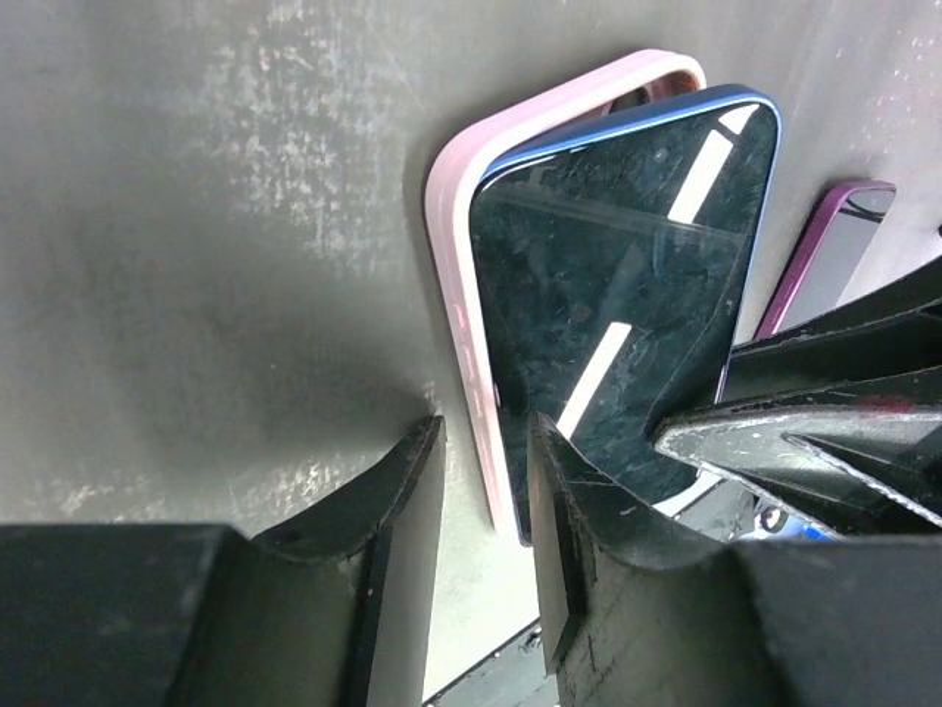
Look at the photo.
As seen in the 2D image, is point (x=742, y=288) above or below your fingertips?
above

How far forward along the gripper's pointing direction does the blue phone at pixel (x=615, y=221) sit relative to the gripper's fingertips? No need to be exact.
2 cm

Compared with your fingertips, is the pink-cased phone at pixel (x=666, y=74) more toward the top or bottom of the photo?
top

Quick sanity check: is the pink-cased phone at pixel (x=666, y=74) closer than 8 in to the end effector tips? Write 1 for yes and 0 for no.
1

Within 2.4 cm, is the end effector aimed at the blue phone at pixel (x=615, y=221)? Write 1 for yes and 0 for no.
0

